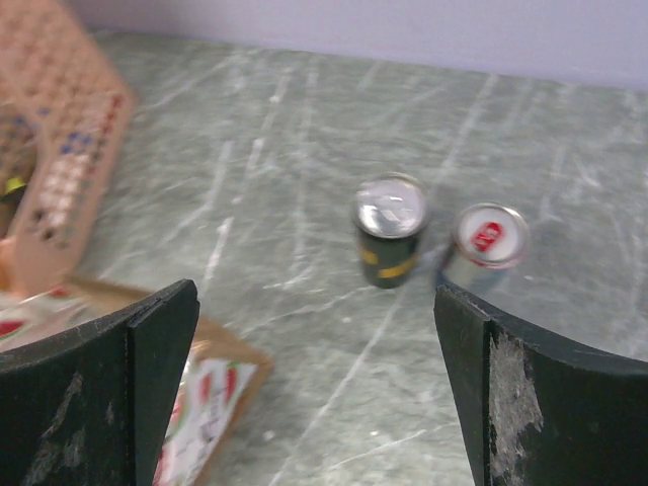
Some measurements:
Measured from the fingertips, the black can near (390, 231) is 146 mm away.
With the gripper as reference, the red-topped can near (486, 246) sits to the right.
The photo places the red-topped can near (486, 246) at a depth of 287 mm.
